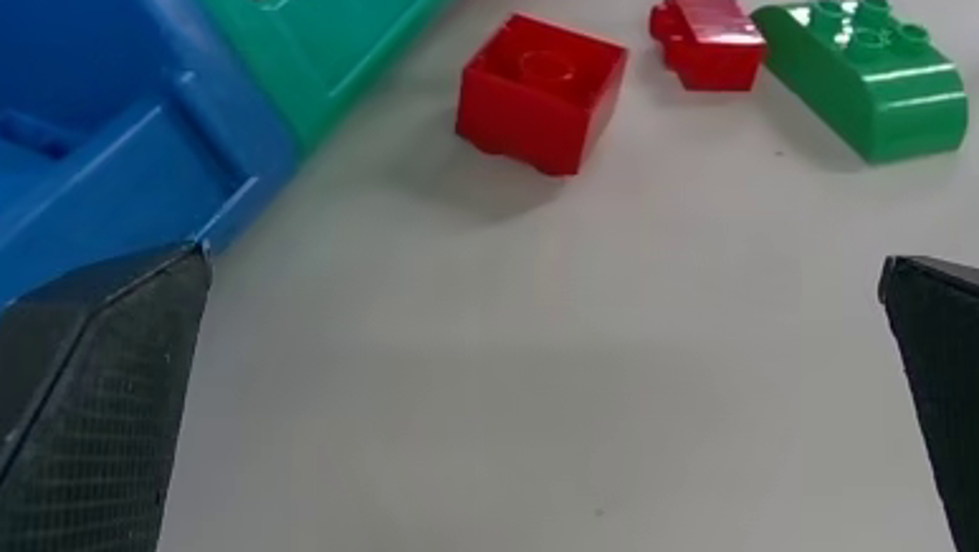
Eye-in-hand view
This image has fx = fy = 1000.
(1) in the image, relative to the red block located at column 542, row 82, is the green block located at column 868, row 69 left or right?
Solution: Right.
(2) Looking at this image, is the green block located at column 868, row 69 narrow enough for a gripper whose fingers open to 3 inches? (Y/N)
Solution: Y.
